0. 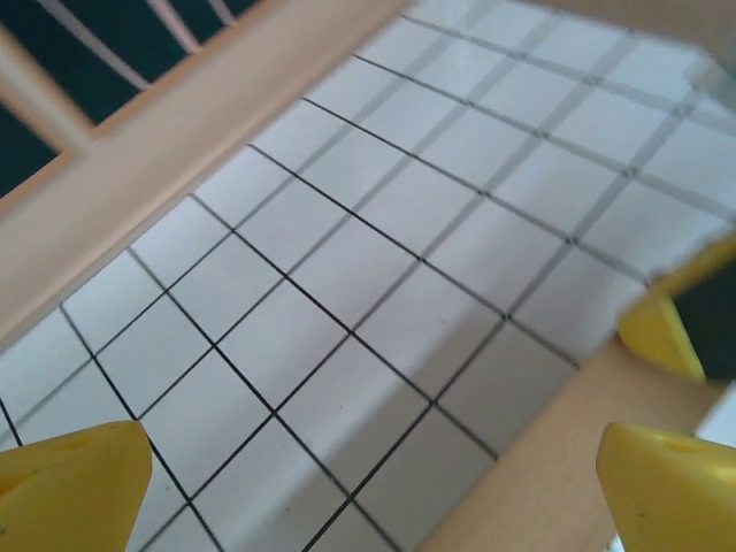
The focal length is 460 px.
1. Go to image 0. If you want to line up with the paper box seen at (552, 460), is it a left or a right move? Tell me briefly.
Hmm, right.
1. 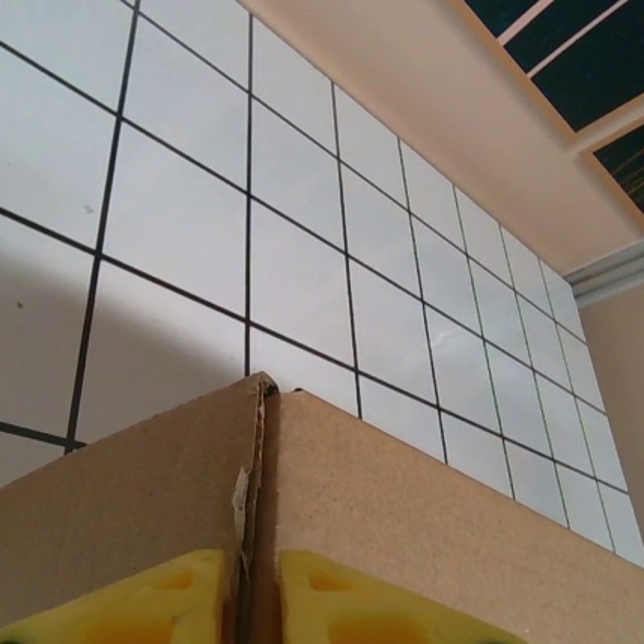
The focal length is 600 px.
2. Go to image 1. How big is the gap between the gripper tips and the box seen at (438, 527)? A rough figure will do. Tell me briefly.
Around 6 cm, I'd say.
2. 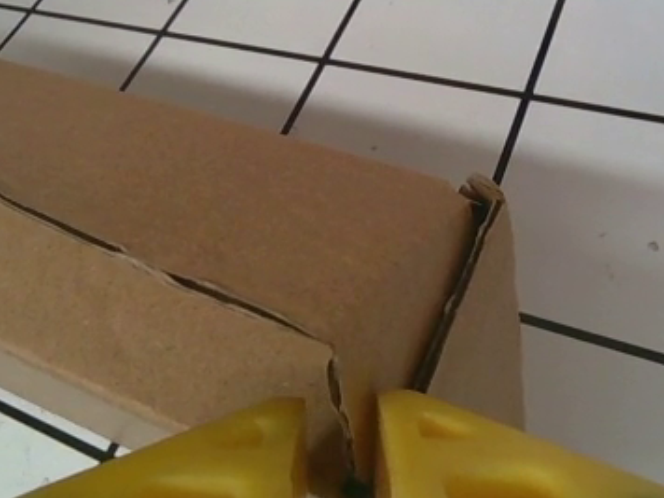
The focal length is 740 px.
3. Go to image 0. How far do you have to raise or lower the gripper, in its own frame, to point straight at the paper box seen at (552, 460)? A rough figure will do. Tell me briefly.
I'd say 8 cm down.
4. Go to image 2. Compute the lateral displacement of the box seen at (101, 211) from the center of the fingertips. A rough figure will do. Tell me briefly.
Approximately 4 cm left.
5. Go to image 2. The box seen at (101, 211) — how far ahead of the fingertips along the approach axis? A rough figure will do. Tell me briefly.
Something like 4 cm.
